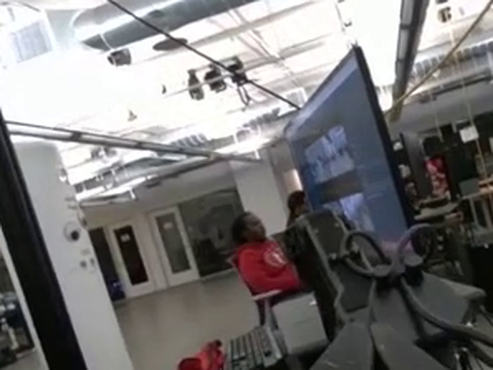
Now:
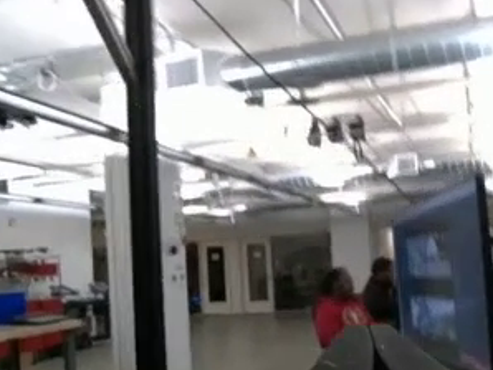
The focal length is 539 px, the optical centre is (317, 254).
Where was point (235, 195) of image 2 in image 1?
[129, 169]
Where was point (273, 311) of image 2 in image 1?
[199, 278]
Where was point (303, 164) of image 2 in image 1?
[191, 120]
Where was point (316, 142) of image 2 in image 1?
[199, 95]
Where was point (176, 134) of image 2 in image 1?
[43, 115]
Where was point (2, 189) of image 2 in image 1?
out of view
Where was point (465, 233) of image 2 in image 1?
[358, 120]
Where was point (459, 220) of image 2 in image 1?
[348, 109]
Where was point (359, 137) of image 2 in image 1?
[241, 79]
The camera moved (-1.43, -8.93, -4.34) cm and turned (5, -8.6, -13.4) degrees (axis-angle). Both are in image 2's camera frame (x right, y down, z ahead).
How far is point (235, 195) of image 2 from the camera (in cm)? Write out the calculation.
In image 1: (129, 169)
Lens distortion: small
Corrected for the turn = (129, 169) rotated by (-5, 8.6, 13.4) degrees = (235, 189)
Parallax in y = 189 − 195 = -6 px, too small to triangulate
Estimated depth ≈ 521.5 cm
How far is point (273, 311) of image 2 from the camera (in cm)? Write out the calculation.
In image 1: (199, 278)
Lens distortion: small
Corrected for the turn = (199, 278) rotated by (-5, 8.6, 13.4) degrees = (273, 306)
Parallax in y = 306 − 311 = -5 px, too small to triangulate
Estimated depth ≈ 523.3 cm
